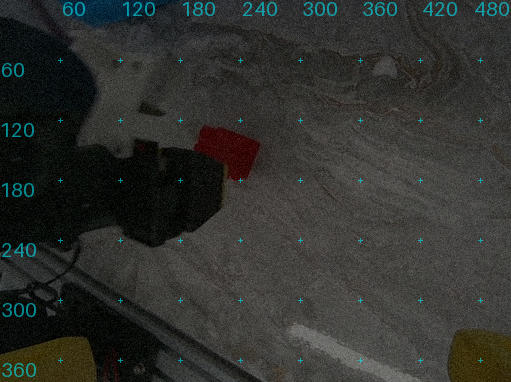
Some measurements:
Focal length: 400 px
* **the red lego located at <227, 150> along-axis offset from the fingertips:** 29 cm
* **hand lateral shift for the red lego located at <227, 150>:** 4 cm to the left
